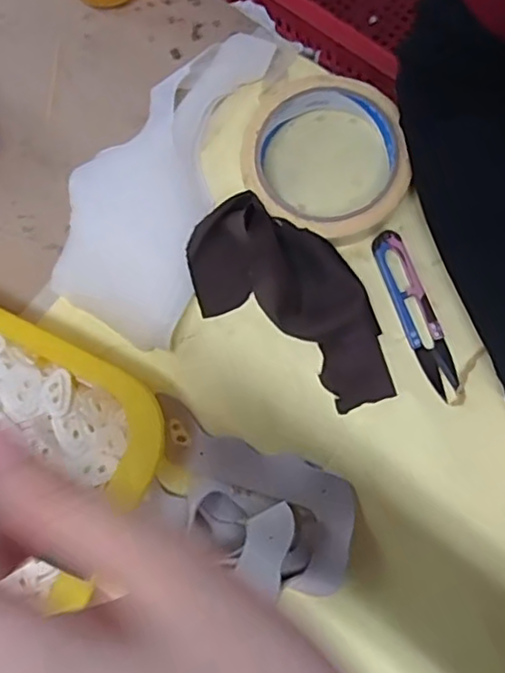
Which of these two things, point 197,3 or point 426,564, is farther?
point 197,3

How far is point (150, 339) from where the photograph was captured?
360mm

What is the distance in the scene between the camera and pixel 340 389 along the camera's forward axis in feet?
1.143

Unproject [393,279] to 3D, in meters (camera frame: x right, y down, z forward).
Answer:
(0.082, -0.033, 0.356)

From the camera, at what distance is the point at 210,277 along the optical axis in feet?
1.175

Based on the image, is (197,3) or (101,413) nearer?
(101,413)

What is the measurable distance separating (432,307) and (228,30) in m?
0.218

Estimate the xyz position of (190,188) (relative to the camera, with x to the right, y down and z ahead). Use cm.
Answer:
(-3.6, -8.8, 36.7)

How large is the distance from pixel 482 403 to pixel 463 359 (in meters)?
0.026

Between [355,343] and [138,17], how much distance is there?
0.828ft

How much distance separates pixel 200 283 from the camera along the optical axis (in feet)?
1.171

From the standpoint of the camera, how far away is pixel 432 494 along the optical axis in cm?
34.0

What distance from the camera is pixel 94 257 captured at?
36.6cm

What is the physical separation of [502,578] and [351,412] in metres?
0.119

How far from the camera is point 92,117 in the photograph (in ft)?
1.282

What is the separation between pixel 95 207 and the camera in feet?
1.204

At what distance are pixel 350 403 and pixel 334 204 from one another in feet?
0.389

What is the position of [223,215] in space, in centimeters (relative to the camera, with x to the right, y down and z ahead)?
(-1.6, -6.9, 35.3)

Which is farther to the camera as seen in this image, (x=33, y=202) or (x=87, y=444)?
(x=33, y=202)

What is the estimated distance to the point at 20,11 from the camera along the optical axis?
40.5cm

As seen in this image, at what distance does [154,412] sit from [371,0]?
2.285ft
